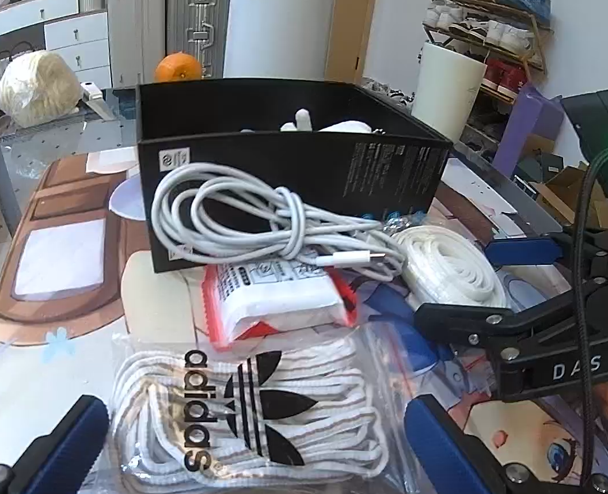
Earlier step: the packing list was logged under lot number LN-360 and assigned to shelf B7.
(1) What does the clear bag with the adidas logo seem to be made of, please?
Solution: It seems to be made of thin, transparent plastic.
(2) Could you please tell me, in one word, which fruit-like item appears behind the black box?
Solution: Orange
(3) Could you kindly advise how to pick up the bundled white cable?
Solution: Grip the tied middle gently.
(4) Is the black open box at x=294, y=165 in front of the point at x=97, y=178, as seen from the camera? (yes/no)
Solution: Yes
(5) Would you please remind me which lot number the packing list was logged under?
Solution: The packing list was logged under lot number LN-360.
